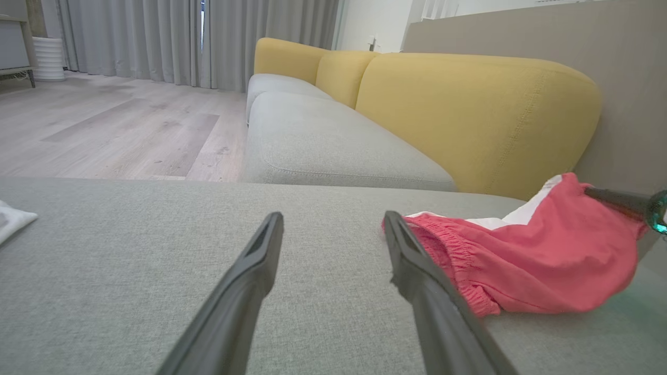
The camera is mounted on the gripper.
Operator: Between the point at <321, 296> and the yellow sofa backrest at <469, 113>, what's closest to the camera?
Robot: The point at <321, 296>.
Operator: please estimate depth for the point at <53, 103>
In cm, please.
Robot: 171 centimeters from the camera.
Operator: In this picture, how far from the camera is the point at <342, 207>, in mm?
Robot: Maybe 349 millimeters.
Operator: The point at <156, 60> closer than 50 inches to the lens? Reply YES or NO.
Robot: NO
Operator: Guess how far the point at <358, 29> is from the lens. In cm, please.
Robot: That's 256 centimeters.
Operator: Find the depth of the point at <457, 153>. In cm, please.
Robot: It's 79 centimeters away.
